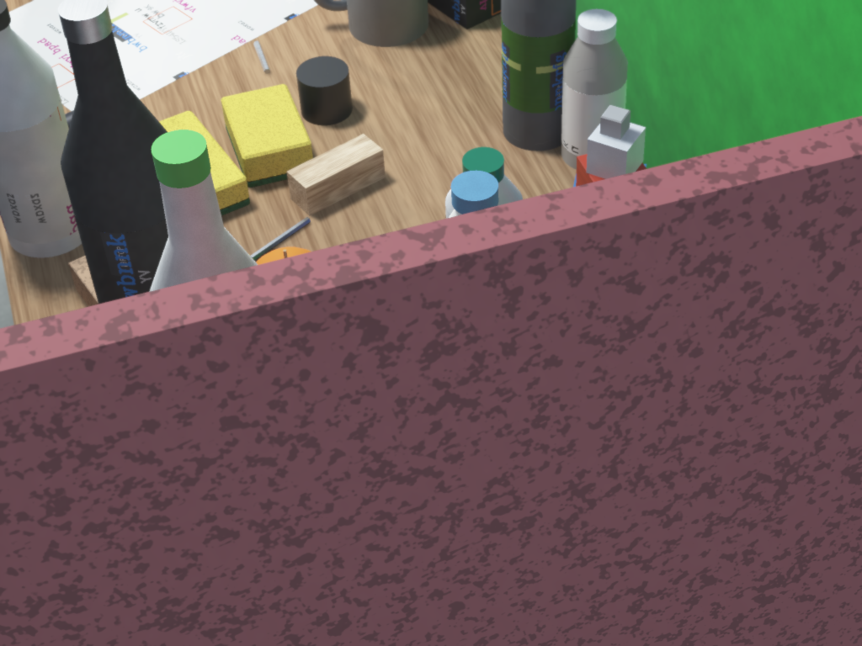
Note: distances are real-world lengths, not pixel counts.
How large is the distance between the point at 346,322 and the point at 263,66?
2.955ft

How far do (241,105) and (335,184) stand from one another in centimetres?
12.5

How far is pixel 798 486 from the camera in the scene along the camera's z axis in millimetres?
684

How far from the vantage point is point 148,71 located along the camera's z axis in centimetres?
139.3

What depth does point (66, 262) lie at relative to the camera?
1213 mm

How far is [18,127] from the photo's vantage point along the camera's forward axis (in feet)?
3.699

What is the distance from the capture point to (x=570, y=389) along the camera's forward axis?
1.924 ft

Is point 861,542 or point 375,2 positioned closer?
point 861,542

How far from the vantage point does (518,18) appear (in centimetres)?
120.0

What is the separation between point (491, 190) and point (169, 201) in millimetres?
217

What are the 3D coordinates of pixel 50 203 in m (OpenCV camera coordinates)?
(-0.297, -0.093, 1.183)

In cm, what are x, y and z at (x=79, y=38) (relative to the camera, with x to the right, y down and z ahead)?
(-21.4, -17.4, 92.4)

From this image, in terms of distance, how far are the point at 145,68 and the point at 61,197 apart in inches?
9.93

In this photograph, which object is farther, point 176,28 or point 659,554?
point 176,28

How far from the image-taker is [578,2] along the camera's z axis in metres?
1.928

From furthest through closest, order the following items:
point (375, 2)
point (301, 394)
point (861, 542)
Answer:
point (375, 2)
point (861, 542)
point (301, 394)

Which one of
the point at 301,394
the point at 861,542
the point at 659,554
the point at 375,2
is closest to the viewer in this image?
the point at 301,394

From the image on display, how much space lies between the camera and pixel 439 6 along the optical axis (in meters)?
1.438

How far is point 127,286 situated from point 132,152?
0.108 metres

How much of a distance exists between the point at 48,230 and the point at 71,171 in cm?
22.5

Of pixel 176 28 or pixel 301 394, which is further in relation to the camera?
pixel 176 28

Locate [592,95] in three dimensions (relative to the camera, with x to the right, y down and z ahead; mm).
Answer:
(128, -181, 1208)

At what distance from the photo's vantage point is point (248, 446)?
1.807ft
